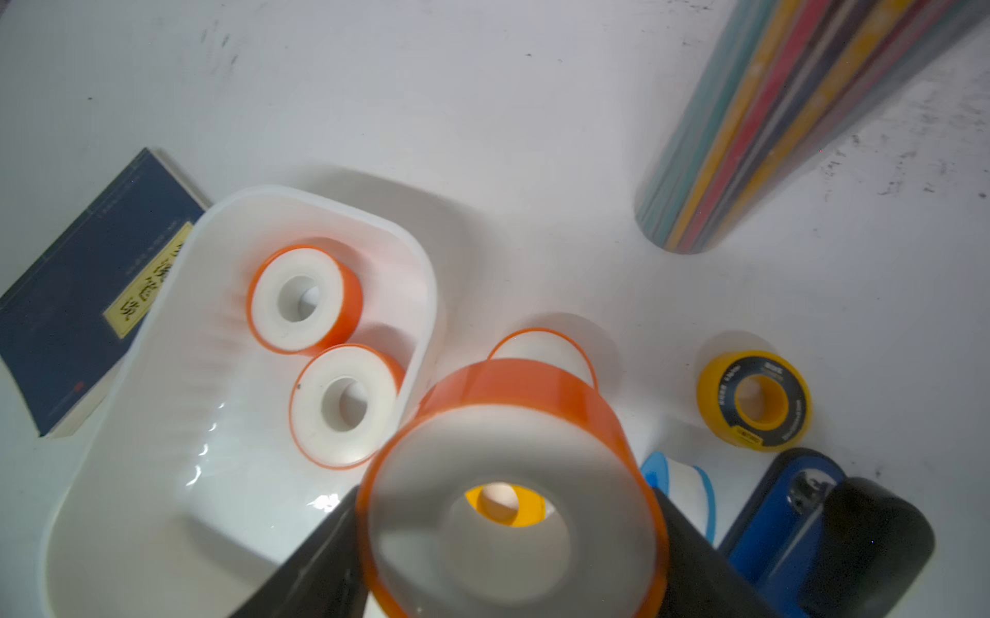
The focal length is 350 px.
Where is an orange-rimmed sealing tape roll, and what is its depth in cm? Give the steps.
Location: (510, 421)
Edge pixels: (360, 488), (649, 488)
Size in the image = 649 - 360 = 289 px
Real size: about 6.6 cm
Distance from the camera = focal length * real size / size in the image = 350 * 6.6 / 289 = 8.0 cm
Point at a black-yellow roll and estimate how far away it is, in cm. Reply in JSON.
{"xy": [771, 432], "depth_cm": 19.8}
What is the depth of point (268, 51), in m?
0.316
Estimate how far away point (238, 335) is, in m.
0.250
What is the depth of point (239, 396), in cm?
25.1
